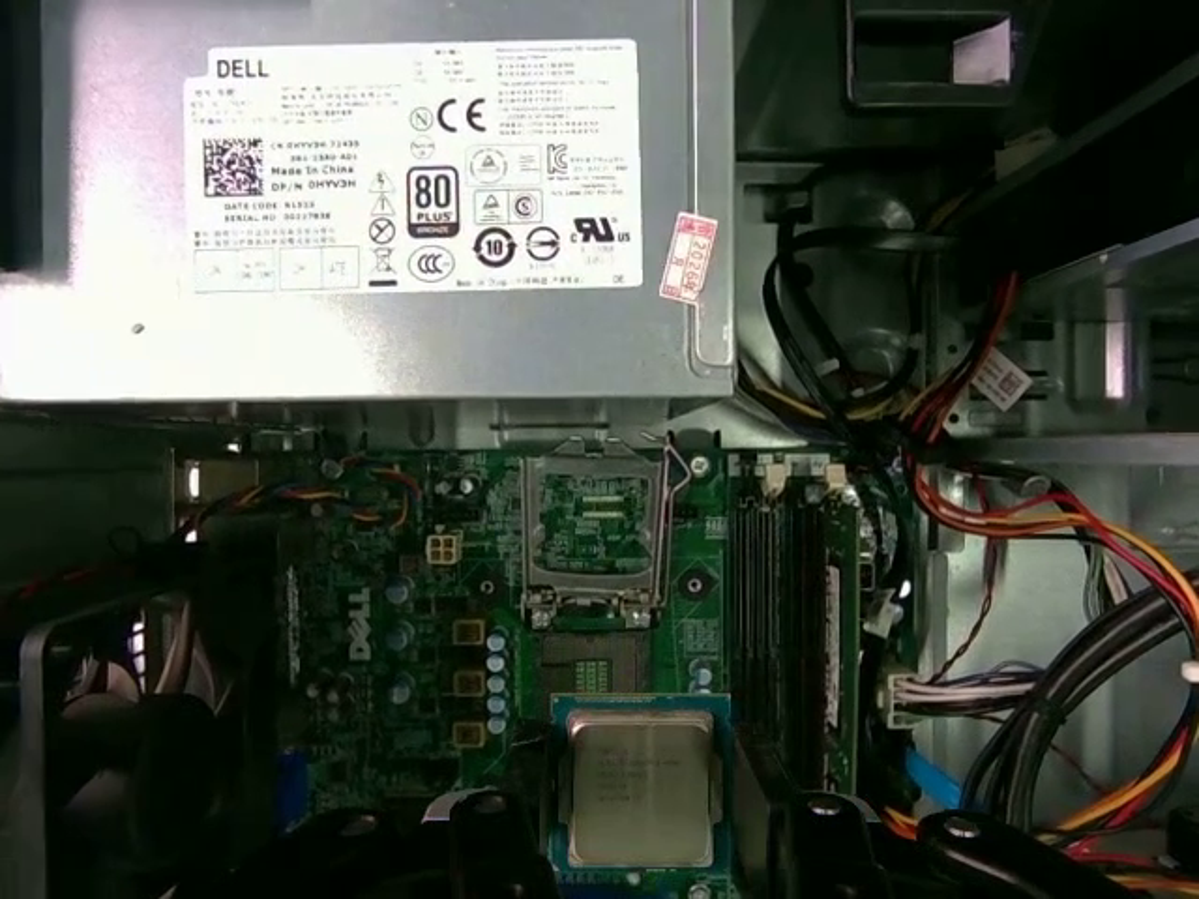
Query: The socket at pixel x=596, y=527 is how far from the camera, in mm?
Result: approx. 267 mm
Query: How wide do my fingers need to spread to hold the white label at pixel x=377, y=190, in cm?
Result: approx. 4.2 cm
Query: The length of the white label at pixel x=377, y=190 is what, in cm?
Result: approx. 7.7 cm
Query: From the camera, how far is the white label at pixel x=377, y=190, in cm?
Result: approx. 12.5 cm
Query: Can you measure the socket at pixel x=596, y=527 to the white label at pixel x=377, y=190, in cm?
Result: approx. 16.2 cm
